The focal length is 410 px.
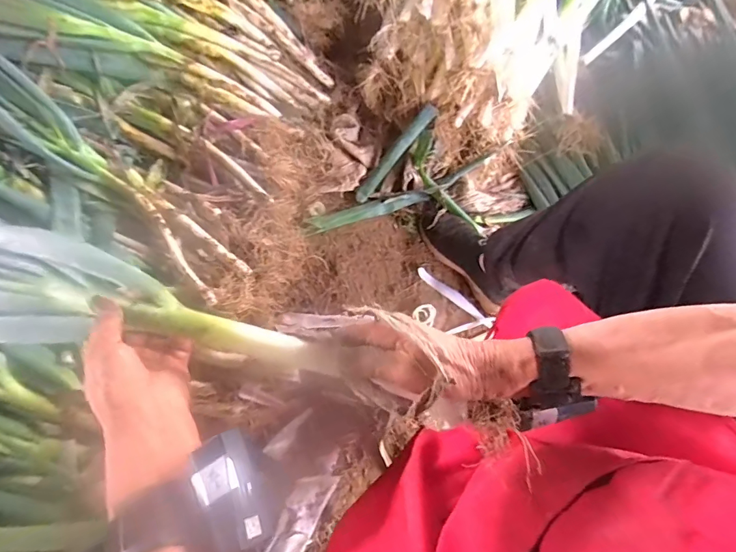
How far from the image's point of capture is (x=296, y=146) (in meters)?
0.868

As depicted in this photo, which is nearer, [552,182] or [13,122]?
[13,122]

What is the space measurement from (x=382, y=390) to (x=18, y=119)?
82.9 cm

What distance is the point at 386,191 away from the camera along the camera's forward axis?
2.958 feet

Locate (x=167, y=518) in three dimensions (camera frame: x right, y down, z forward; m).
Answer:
(-0.124, 0.150, 0.254)

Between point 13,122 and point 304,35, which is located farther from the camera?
point 304,35

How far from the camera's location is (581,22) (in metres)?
0.967

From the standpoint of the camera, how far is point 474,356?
328 mm

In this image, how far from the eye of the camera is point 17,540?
0.532 m

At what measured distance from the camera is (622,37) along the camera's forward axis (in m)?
0.998

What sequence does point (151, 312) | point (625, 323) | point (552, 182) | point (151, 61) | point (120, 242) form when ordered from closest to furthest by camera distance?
point (625, 323) < point (151, 312) < point (120, 242) < point (151, 61) < point (552, 182)

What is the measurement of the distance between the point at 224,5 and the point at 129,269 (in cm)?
76.3

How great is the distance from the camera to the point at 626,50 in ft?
3.201

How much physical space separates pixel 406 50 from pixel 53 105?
69.2cm

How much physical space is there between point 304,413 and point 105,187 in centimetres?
52.5

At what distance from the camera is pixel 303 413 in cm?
72.1

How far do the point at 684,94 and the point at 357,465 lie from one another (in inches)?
42.15

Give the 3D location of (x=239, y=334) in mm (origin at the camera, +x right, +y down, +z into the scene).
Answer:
(-109, 50, 348)

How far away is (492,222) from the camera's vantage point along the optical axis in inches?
34.76

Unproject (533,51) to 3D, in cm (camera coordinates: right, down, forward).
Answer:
(36.7, -49.7, 92.5)

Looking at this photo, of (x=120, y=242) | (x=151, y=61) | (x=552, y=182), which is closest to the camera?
(x=120, y=242)

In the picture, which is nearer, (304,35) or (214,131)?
(214,131)

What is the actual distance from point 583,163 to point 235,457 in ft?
2.980
